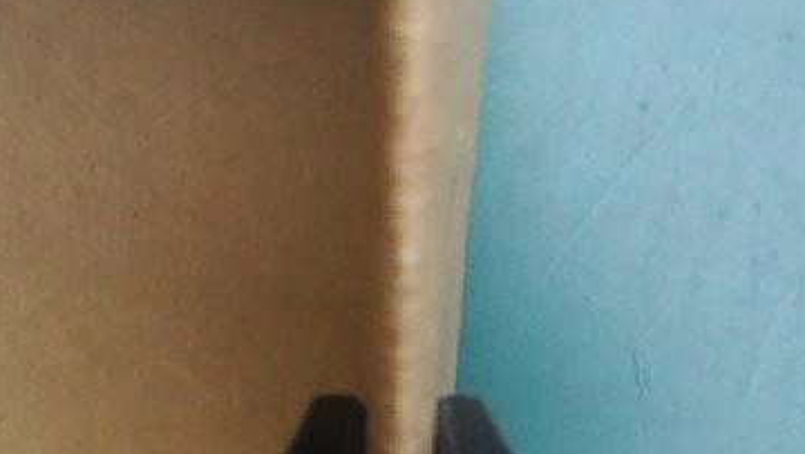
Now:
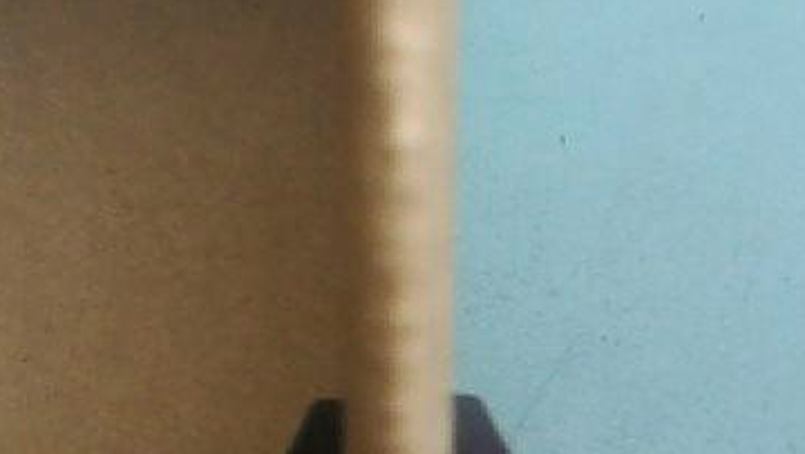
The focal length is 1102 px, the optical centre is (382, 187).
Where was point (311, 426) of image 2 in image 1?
on the gripper
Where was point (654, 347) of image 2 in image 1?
out of view
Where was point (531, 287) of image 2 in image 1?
out of view
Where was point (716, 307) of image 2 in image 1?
out of view
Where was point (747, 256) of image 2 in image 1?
out of view
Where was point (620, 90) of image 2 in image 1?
out of view
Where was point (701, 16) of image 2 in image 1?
out of view
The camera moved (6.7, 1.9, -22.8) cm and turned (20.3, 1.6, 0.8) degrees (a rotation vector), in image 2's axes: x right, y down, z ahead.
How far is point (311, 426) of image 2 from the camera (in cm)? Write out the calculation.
In image 1: it moves with the camera, so can't triangulate
Depth: about 11.0 cm
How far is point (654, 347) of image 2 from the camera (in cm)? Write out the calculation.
In image 1: out of view, so can't triangulate
Depth: about 44.1 cm
